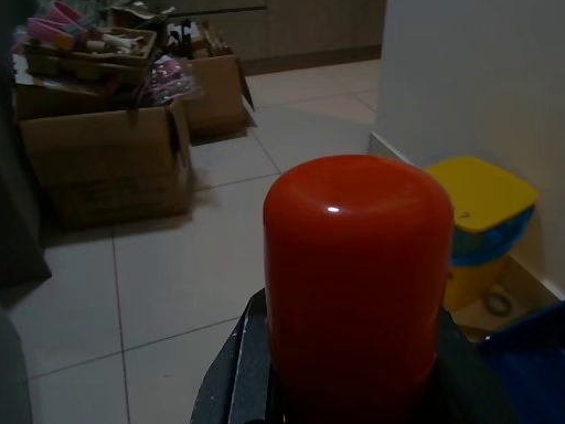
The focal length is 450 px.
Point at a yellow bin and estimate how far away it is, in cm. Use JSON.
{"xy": [480, 246], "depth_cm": 87.9}
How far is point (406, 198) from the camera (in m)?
0.06
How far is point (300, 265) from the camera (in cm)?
6.1
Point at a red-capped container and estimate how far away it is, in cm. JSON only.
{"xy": [358, 226], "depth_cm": 5.9}
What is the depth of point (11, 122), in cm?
108.2
